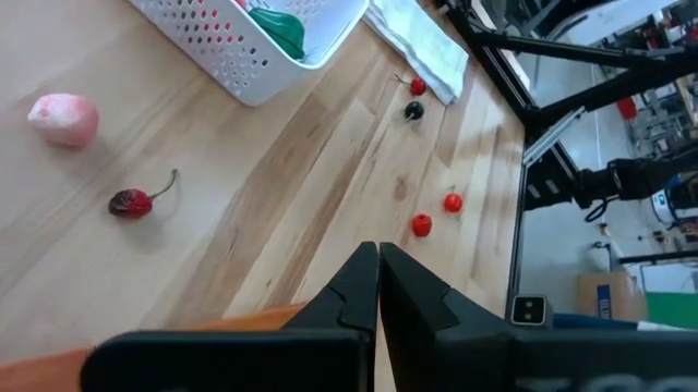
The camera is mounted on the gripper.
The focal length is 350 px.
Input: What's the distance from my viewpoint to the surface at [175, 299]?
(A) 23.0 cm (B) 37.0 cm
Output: A
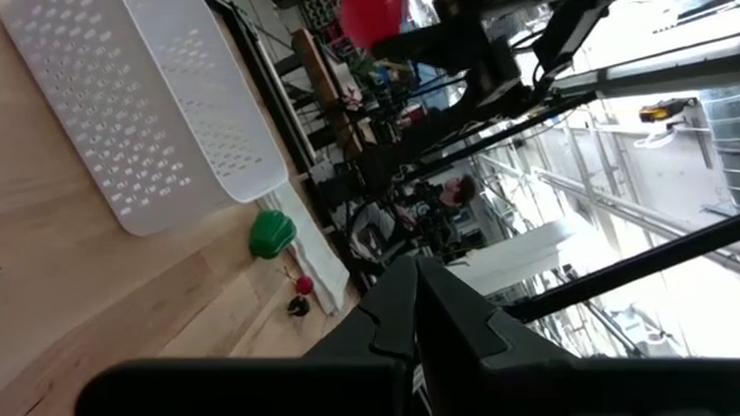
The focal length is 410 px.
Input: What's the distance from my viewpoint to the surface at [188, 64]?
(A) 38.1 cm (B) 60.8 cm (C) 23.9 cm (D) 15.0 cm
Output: A
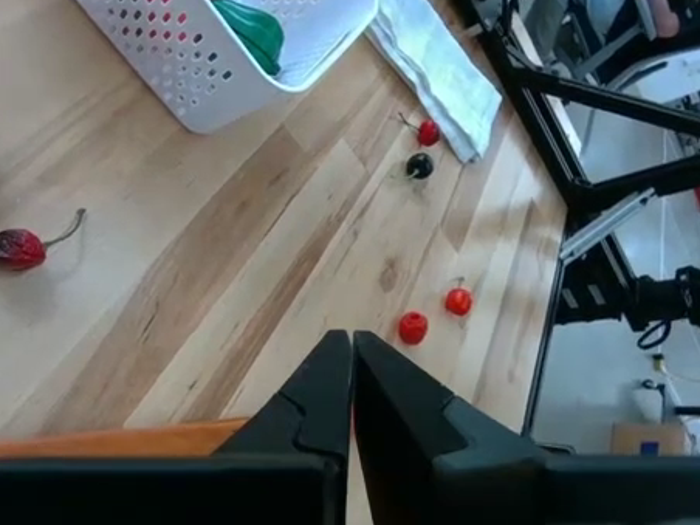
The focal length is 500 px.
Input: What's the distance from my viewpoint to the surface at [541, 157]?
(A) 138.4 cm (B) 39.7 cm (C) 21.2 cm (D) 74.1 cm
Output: D
